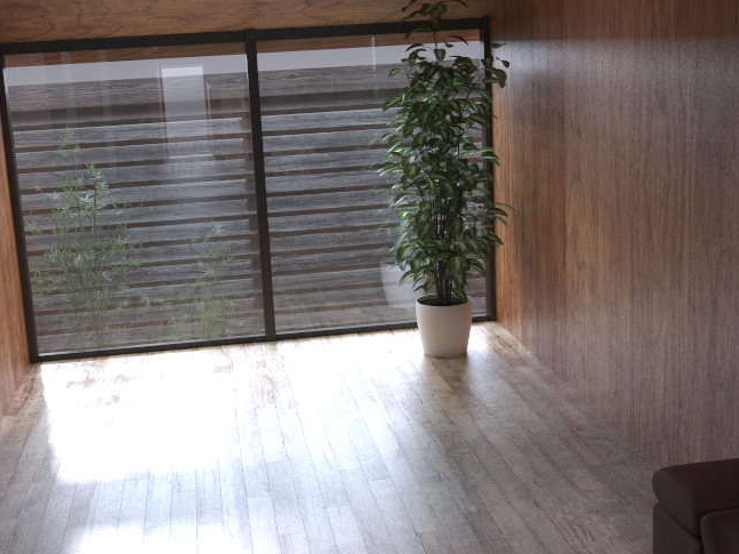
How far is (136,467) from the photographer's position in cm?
368

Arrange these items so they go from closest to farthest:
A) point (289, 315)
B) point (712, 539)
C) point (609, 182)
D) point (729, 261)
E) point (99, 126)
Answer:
point (712, 539) → point (729, 261) → point (609, 182) → point (99, 126) → point (289, 315)

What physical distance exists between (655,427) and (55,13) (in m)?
3.08

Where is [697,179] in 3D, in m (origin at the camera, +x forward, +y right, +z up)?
(3.07, 0.98, 0.29)

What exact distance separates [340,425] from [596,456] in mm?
989

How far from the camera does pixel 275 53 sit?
192 inches

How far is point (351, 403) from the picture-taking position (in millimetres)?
4233

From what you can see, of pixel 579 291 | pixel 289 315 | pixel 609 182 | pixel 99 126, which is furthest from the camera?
pixel 289 315

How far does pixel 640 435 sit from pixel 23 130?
3099 millimetres

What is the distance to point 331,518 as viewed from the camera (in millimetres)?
3235

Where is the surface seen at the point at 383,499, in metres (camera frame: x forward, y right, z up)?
(3.35, 0.04, -0.73)

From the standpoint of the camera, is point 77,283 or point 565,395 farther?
point 77,283

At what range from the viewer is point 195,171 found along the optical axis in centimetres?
494

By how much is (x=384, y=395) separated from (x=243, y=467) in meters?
0.86

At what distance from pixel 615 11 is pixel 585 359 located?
1.38m

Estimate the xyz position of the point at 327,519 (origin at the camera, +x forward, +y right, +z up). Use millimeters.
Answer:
(3227, -135, -766)

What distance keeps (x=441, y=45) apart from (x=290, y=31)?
0.76 metres

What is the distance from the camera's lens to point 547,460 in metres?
3.60

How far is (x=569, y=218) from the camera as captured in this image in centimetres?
415

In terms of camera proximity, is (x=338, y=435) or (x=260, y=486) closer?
(x=260, y=486)

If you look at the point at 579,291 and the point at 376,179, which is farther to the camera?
the point at 376,179

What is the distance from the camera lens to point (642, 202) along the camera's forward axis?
346 centimetres

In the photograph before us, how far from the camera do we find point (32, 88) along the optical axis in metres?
4.72
